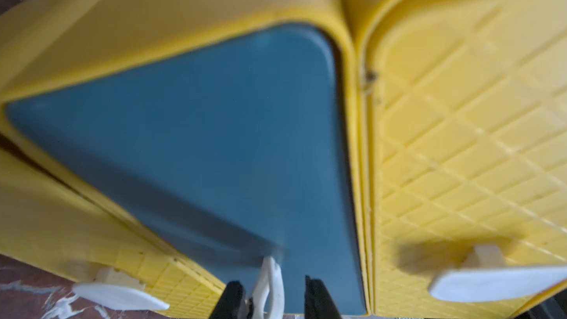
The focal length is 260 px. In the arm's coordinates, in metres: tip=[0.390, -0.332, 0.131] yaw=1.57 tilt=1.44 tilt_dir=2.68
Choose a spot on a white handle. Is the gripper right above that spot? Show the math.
White handle: pixel (270, 275)
Where the gripper would land: (92, 303)
Gap right in the picture ≈ -0.007 m (as if seen from straight overhead; perspective puts the point's pixel right of the landing spot)
Gap up in the picture ≈ 0.004 m
Picture right, in the arm's axes = (cos(yaw), sin(yaw)) = (cos(1.57), sin(1.57)) = (0.001, 1.000)
Picture up, in the arm's axes = (-sin(yaw), cos(yaw)) = (-1.000, 0.001)
Move = gap right · picture right + gap up · picture up = -0.007 · (0.001, 1.000) + 0.004 · (-1.000, 0.001) = (-0.004, -0.007) m
New position = tip + move = (0.390, -0.332) + (-0.004, -0.007) = (0.386, -0.339) m
Length of the move = √((-0.004)² + (-0.007)²) = 0.008 m
Lined up (within 0.02 m)? 0.008 < 0.02, so yes
